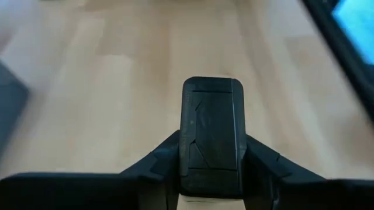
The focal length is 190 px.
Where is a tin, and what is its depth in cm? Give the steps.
Location: (211, 134)
Edge pixels: (210, 197), (216, 77)
Apparent span = √((216 − 210)² + (197 − 77)²) = 120 px
Actual span ≈ 5.6 cm
Distance = focal length × actual span / apparent span = 190 × 5.6 / 120 = 8.9 cm
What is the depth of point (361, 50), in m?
0.213
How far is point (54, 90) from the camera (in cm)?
22.2
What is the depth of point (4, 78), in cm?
18.9
